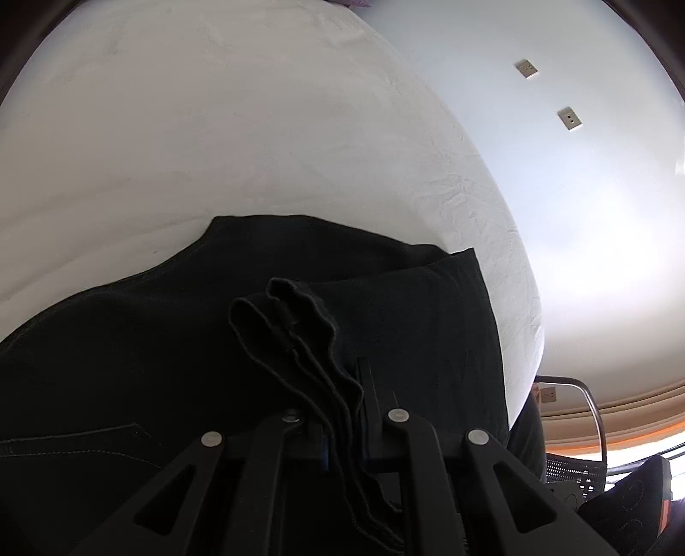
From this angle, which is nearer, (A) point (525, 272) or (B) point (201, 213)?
(B) point (201, 213)

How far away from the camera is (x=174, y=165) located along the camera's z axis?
0.459ft

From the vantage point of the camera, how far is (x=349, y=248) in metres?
0.190

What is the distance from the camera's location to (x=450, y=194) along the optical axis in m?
0.309

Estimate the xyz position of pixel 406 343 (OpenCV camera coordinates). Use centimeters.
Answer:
(4.3, 3.3, 16.9)

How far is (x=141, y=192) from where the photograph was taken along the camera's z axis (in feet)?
0.405

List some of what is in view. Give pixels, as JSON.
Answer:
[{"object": "pale wall", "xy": [578, 214]}]

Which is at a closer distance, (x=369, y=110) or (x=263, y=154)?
(x=263, y=154)

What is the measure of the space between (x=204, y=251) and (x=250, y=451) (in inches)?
4.66

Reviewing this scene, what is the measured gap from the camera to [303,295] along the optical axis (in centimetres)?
12.1

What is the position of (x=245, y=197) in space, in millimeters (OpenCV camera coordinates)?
(-67, -67, 166)

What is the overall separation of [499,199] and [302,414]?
20.13 inches

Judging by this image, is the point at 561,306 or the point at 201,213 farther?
the point at 561,306

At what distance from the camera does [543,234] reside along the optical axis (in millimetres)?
1057

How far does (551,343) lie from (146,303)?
6.720 ft

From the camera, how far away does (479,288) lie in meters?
0.230

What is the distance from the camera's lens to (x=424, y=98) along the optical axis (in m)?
0.429

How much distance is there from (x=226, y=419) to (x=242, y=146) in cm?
19.3
